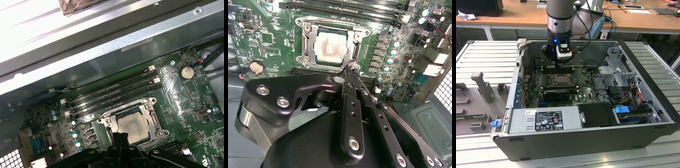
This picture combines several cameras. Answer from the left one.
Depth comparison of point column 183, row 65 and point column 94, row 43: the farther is point column 183, row 65.
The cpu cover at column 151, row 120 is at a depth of 9 inches.
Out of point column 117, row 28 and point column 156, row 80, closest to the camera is point column 117, row 28.
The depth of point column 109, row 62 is 6 inches.
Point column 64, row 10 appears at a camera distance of 10 inches.
